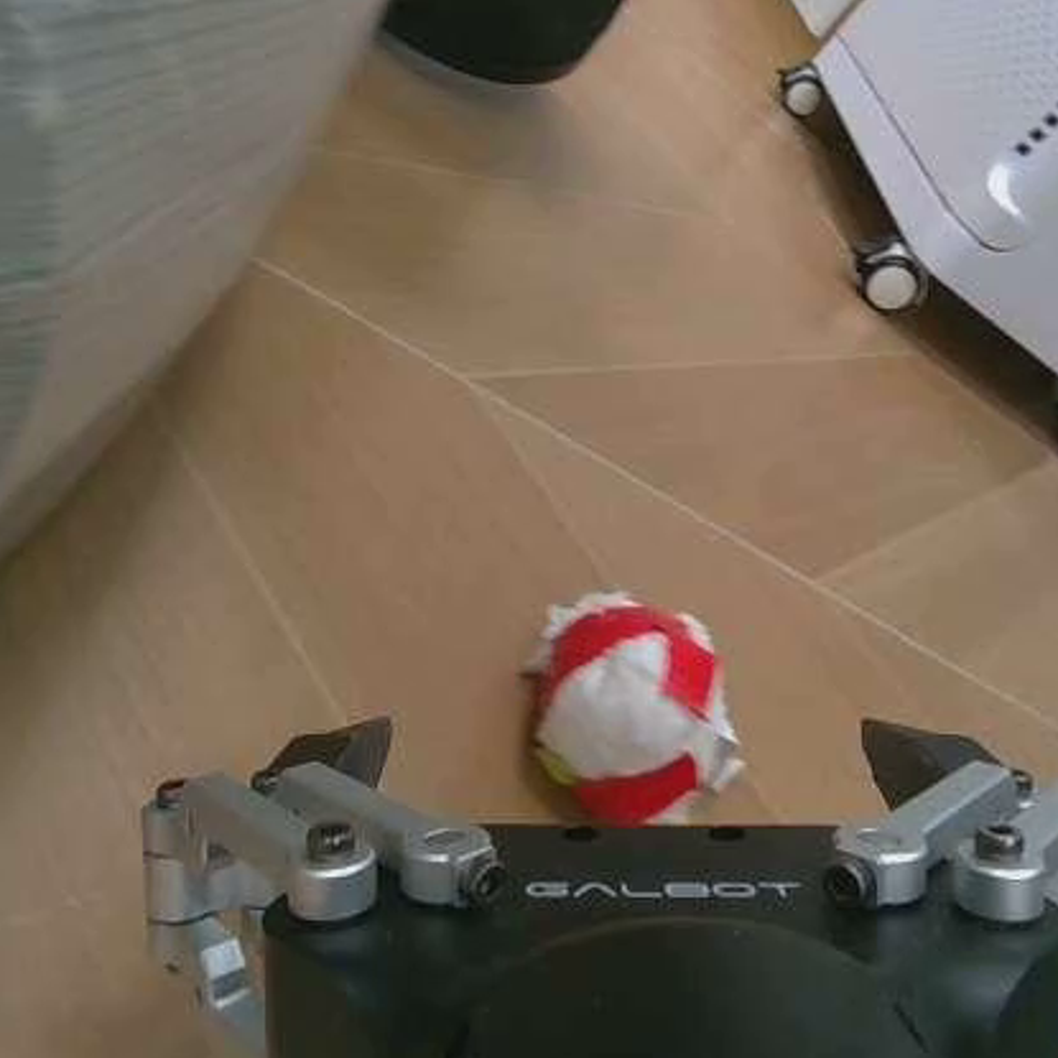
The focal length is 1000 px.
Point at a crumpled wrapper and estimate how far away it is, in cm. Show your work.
Pixel: (630, 707)
Endpoints: (532, 730), (723, 686)
Apparent span = sqrt((723 - 532)^2 + (730 - 686)^2) = 196 px
True span ≈ 5.7 cm
Distance from the camera = focal length * true span / apparent span = 1000 * 5.7 / 196 = 29.1 cm
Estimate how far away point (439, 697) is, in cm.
29.8
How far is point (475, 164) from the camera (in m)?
0.562
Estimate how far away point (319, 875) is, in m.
0.120
